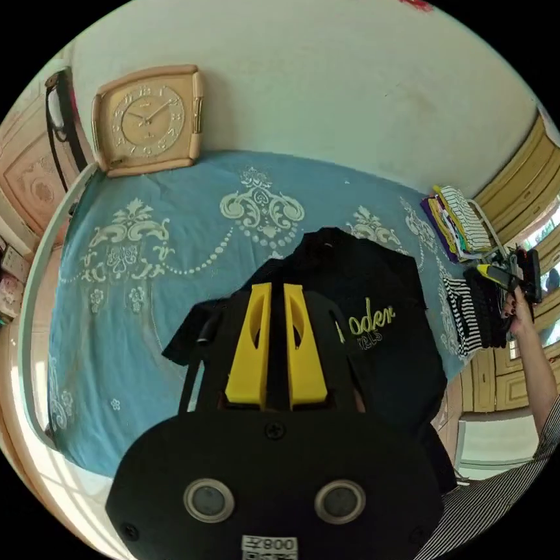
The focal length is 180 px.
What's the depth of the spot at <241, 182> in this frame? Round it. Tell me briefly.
20 inches.
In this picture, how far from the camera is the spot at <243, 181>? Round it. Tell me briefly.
Estimated at 21 inches.
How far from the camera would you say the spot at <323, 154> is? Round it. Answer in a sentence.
That's 26 inches.
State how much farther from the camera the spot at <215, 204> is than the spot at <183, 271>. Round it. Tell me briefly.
4 inches more distance.
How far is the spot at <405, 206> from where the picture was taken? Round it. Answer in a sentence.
It's 29 inches away.
